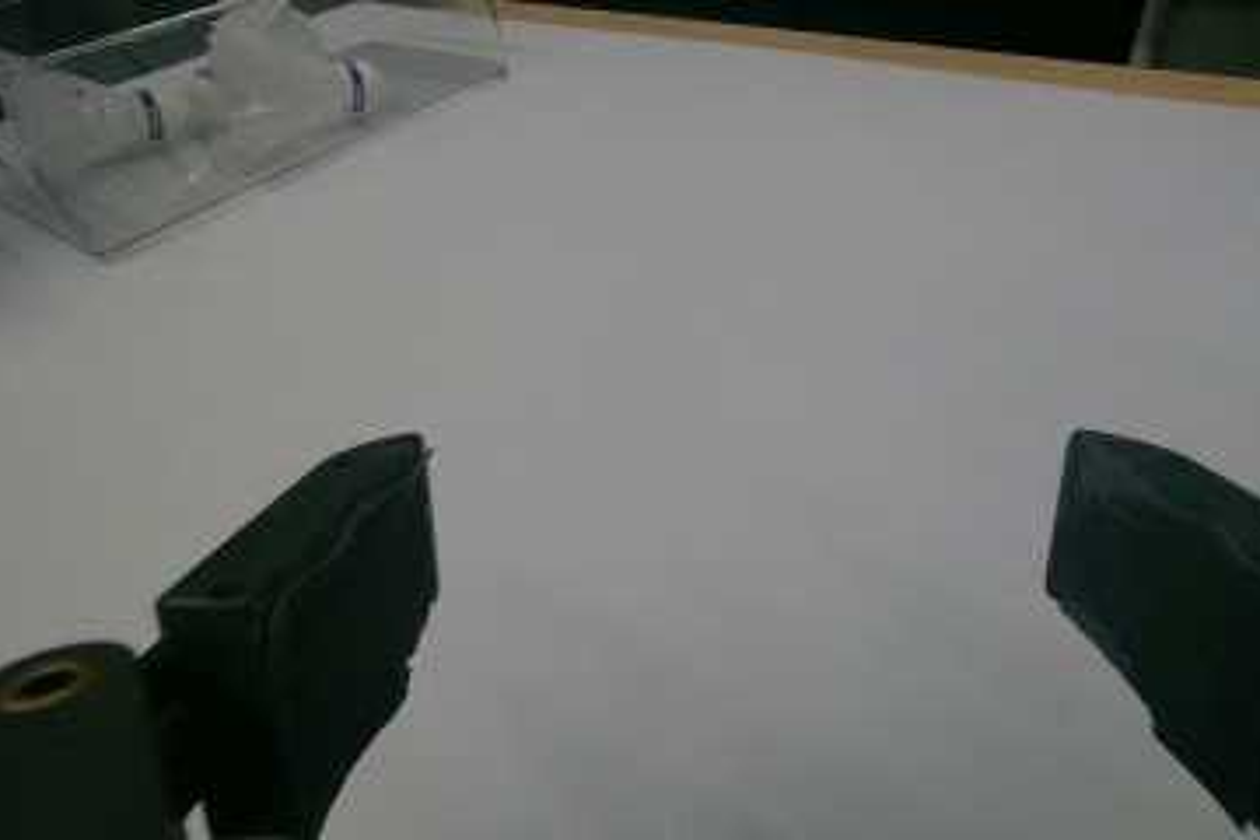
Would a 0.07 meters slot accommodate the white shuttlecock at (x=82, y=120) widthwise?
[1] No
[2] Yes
2
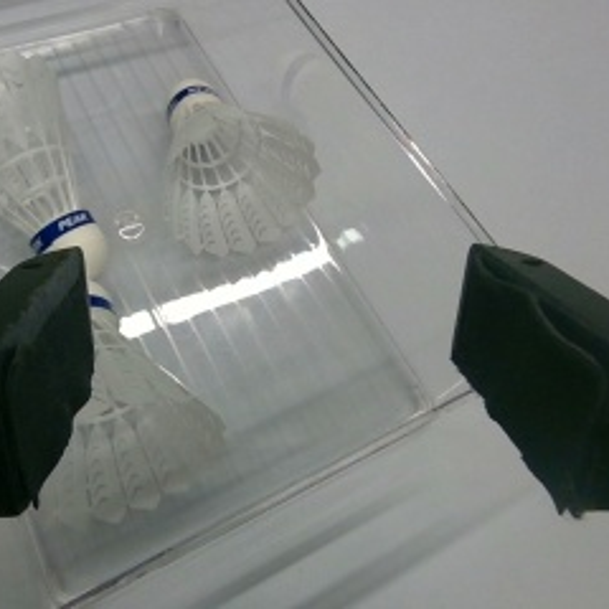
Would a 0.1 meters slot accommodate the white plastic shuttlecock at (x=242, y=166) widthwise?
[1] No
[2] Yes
2
